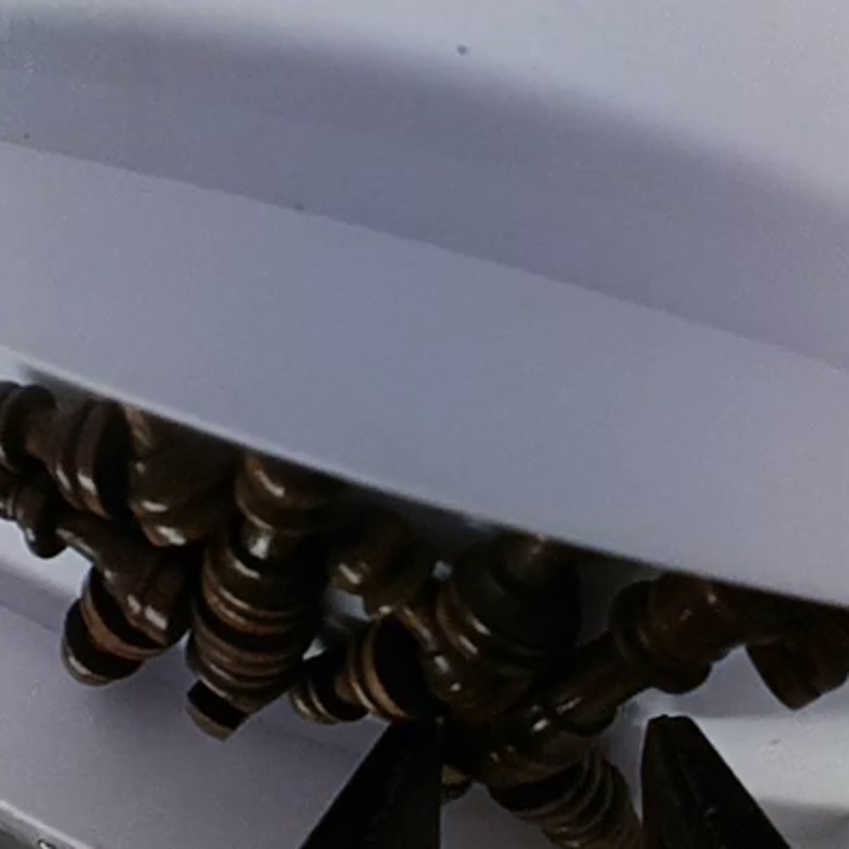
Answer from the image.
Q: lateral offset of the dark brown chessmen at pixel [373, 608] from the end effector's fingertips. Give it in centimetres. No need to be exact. Probably 2 centimetres left.
